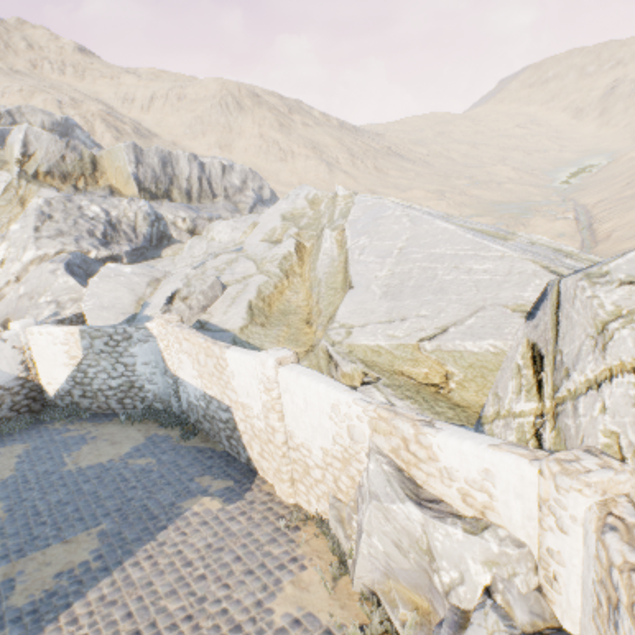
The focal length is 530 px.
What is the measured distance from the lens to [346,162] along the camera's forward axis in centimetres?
7894

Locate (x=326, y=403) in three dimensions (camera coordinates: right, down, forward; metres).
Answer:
(0.16, 1.52, 9.02)

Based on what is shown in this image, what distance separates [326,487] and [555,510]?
5055 millimetres

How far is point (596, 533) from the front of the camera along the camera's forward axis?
184 inches

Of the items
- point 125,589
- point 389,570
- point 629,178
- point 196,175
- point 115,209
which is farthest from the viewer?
point 629,178

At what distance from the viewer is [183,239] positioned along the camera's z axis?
34.0 metres

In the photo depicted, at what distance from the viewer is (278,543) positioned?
9639mm

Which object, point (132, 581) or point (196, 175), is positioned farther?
point (196, 175)

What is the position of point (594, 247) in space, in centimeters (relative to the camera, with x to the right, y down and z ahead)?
(2541, -625, 4873)

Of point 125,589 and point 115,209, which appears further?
point 115,209

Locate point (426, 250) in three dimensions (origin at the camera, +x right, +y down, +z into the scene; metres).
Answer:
(2.98, -1.76, 14.46)

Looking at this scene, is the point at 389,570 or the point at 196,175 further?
the point at 196,175

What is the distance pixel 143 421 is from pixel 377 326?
8474mm

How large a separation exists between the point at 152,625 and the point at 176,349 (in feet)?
27.2

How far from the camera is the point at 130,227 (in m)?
31.5

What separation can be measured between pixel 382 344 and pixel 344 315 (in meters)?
2.11

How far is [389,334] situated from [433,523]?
228 inches

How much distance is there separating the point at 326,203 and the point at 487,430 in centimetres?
1742

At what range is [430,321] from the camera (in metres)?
11.6

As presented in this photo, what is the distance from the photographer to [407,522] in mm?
7001

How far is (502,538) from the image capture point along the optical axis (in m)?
6.10

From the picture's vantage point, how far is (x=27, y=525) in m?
11.3

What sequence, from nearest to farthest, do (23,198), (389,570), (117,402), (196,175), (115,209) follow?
(389,570) → (117,402) → (115,209) → (23,198) → (196,175)
